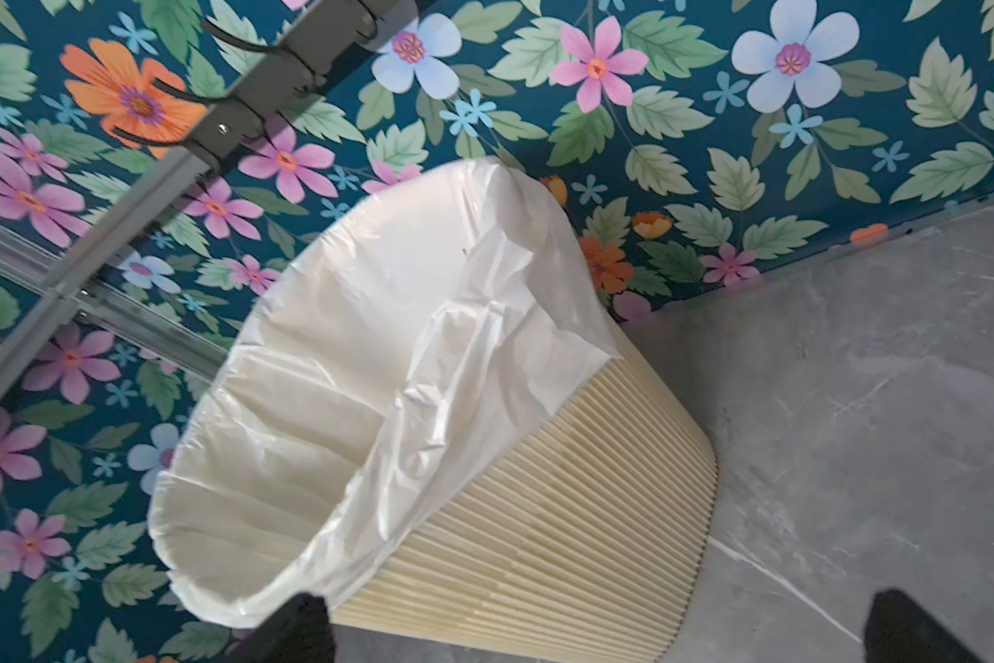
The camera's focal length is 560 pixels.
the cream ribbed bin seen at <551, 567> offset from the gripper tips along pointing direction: 6 inches.
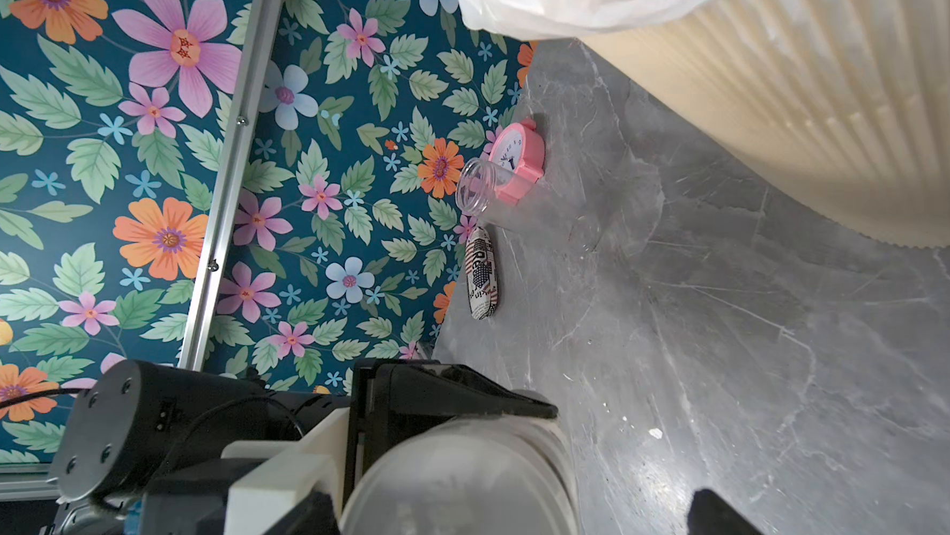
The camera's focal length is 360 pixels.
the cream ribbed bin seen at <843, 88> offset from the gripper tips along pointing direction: 2 inches.
